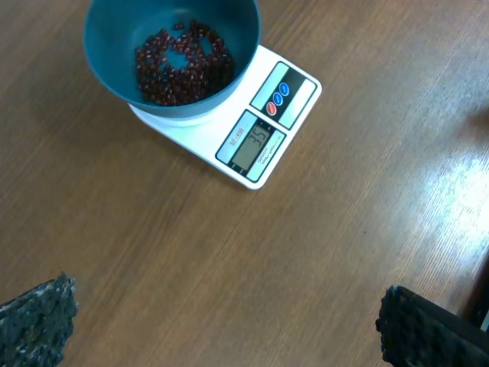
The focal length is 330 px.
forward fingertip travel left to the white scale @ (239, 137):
289 mm.
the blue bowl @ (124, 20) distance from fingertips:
354 mm.
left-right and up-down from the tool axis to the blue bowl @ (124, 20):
Left: 117 mm; up: 74 mm.
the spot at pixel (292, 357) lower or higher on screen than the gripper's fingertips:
Lower.
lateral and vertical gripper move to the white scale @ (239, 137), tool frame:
Right: 8 mm; down: 45 mm.
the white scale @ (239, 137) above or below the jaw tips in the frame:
Above.
